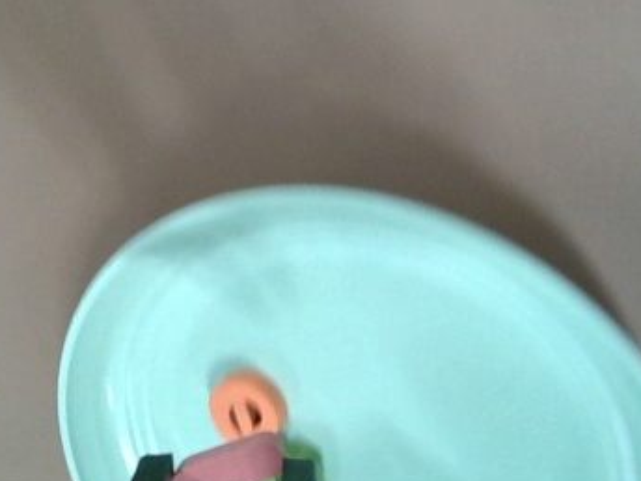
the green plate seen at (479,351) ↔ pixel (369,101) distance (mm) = 76
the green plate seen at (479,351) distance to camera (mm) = 205
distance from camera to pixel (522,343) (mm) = 198
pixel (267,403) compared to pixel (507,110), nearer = pixel (507,110)
